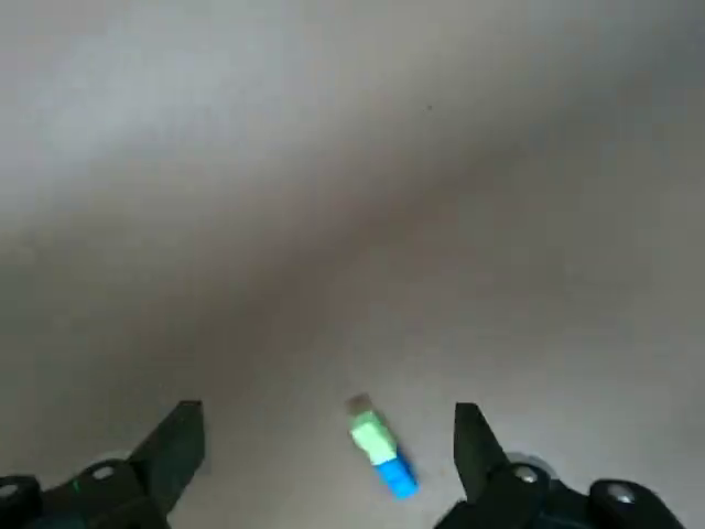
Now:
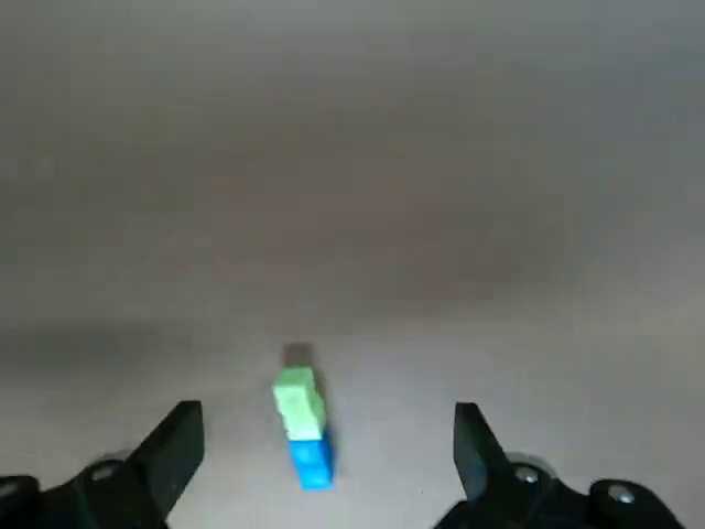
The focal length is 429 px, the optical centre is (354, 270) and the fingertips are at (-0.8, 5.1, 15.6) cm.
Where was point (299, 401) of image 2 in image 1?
[372, 435]
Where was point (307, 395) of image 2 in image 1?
[376, 429]
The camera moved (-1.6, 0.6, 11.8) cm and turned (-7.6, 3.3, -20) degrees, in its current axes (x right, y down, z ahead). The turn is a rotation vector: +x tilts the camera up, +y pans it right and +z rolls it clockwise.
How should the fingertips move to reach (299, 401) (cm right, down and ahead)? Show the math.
Same point in image 1: (372, 435)
Lens distortion: small
With the camera's turn undone = (372, 435) rotated by (7.6, -3.3, 20) degrees = (302, 366)
Disparity in y = 366 - 401 = -35 px
Pixels from centre = 366 - 270 = 96 px
Depth = (focal length * move down - pixels from centre * move ahead) / disparity = (429 * 0.6 - 96 * 11.8) / (-35) = (257.4 - 1132.8) / (-35) = -875.4 / (-35) = 25.0 cm
Right of the camera = (x - centre x) * depth / focal length = (299 - 354) * 25.0 / 429 = -3.2 cm
Down from the camera = (y - centre y) * depth / focal length = (401 - 270) * 25.0 / 429 = 7.6 cm
Offset = (right, down, depth) - fingertips = (-3.2, 7.6, 25.0) - (-0.8, 5.1, 15.6) = (-2.4, 2.5, 9.4) cm
Between the fingers? no
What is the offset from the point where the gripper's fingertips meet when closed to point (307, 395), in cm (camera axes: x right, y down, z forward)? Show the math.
Same point in image 1: (376, 429)
Lens distortion: small
With the camera's turn undone = (376, 429) rotated by (7.6, -3.3, 20) degrees = (307, 362)
Disparity in y = 362 - 395 = -33 px
Pixels from centre = 362 - 270 = 92 px
Depth = (focal length * move down - pixels from centre * move ahead) / disparity = (429 * 0.6 - 92 * 11.8) / (-33) = (257.4 - 1085.6) / (-33) = -828.2 / (-33) = 25.1 cm
Right of the camera = (x - centre x) * depth / focal length = (307 - 354) * 25.1 / 429 = -2.7 cm
Down from the camera = (y - centre y) * depth / focal length = (395 - 270) * 25.1 / 429 = 7.3 cm
Offset = (right, down, depth) - fingertips = (-2.7, 7.3, 25.1) - (-0.8, 5.1, 15.6) = (-1.9, 2.2, 9.5) cm
Between the fingers? no
